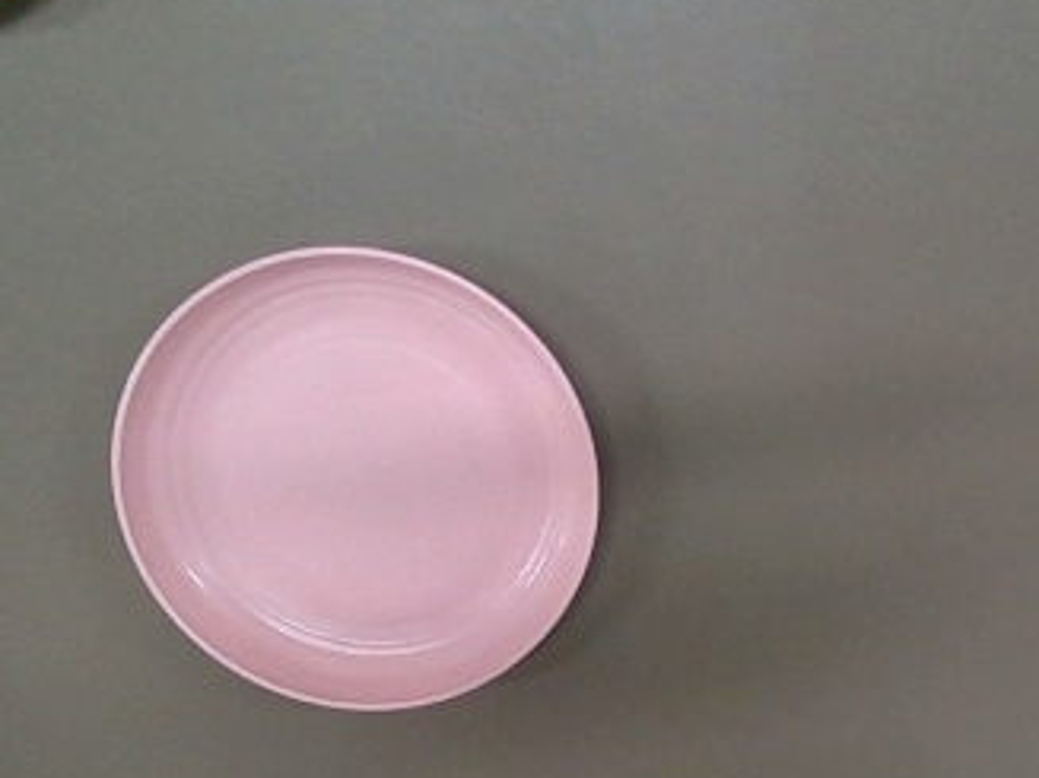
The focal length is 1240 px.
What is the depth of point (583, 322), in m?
0.515
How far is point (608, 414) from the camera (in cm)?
52.8
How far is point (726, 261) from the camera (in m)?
0.510
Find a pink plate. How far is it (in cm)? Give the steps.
Location: (354, 481)
Edge pixels: (112, 479), (598, 479)
Span in the image = 598 - 112 = 486 px
True span ≈ 19.9 cm
Distance from the camera = focal length × true span / span in the image = 1240 × 19.9 / 486 = 50.8 cm
